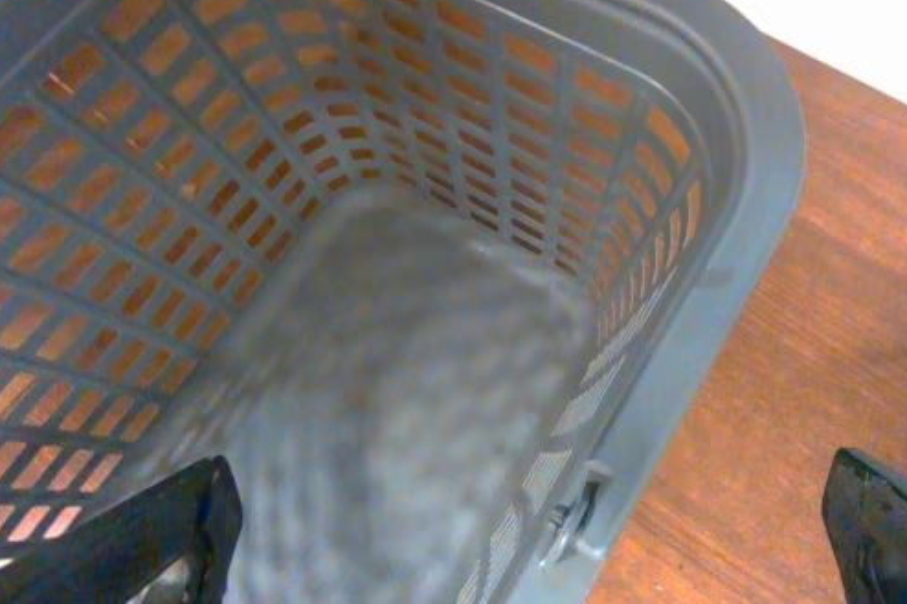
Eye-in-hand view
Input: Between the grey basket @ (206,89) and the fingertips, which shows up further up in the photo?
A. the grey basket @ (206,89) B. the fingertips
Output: A
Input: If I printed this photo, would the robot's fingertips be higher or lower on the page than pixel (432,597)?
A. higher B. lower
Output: A
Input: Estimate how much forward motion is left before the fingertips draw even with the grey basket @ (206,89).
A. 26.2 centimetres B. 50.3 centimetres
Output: A
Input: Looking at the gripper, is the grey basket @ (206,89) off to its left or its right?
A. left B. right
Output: A
